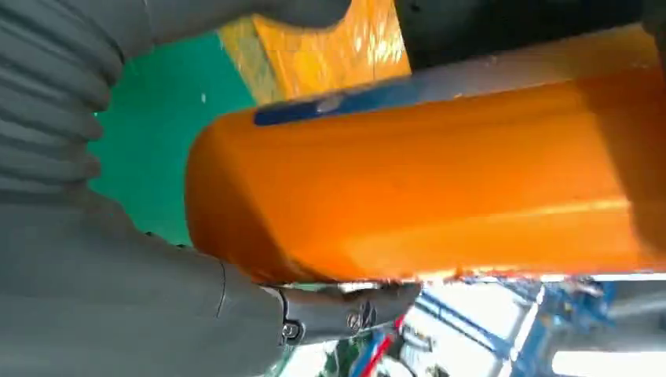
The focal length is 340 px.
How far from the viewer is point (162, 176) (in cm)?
29.0

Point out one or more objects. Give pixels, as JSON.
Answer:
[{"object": "orange bottle", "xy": [440, 181]}]
